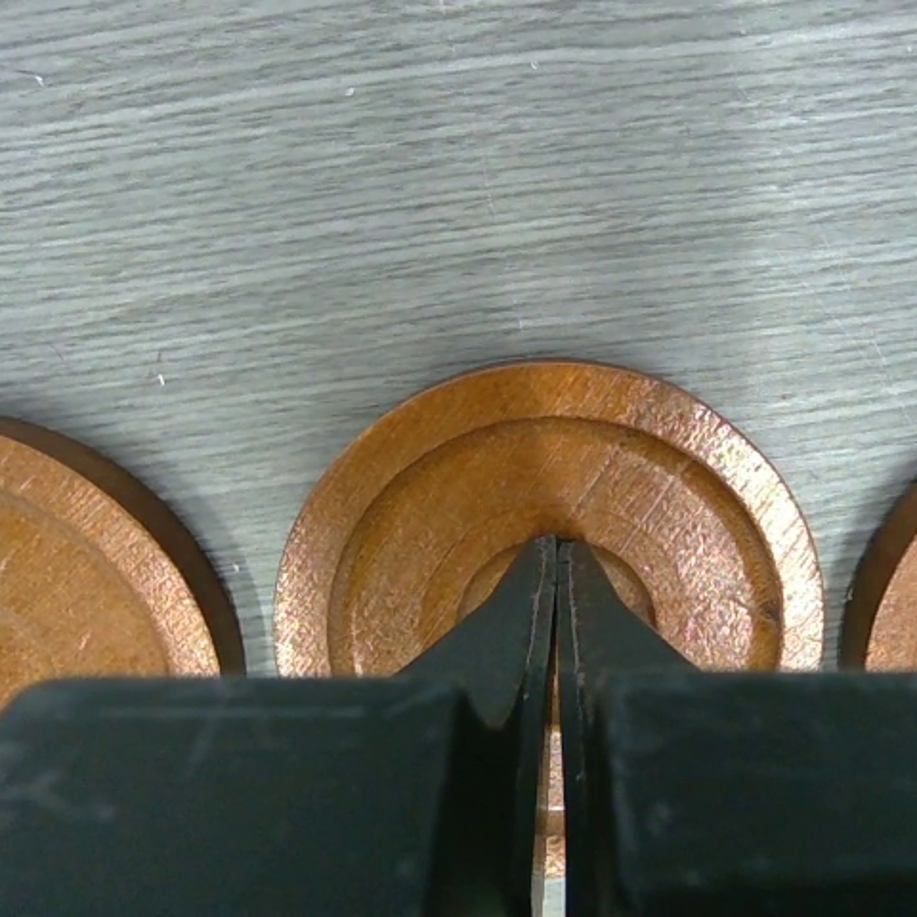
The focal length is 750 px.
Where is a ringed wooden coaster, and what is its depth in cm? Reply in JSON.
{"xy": [604, 457], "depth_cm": 14.6}
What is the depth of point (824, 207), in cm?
14.3
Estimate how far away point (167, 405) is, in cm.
14.6
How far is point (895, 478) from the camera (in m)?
0.15
